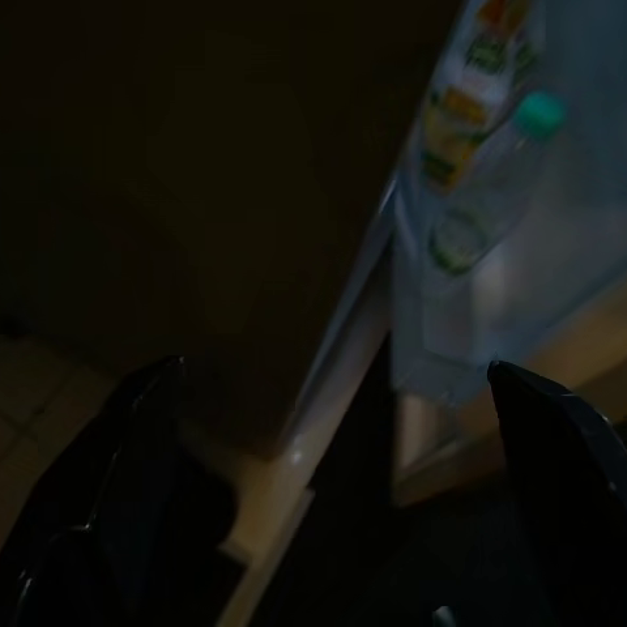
How wide is the teal cap at 540,114, for grasping purposes (cm)?
Answer: 2.5
Where along the depth axis is the teal cap at 540,114, counting from the camera (cm)?
Answer: 29.1
